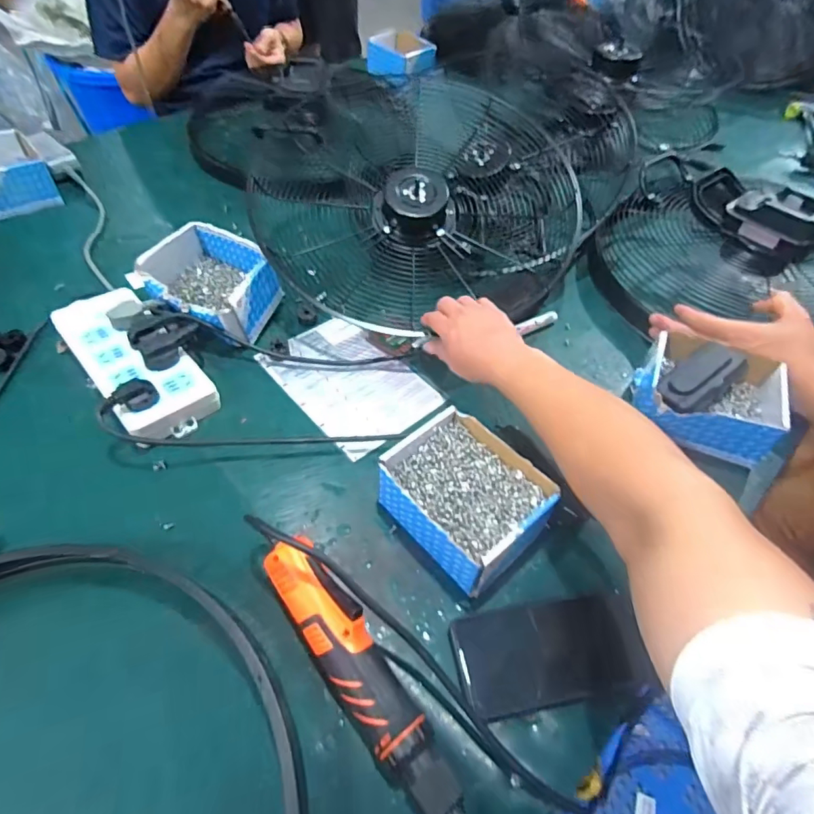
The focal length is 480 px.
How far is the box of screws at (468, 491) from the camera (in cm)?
45.2
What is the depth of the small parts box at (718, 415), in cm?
54.3
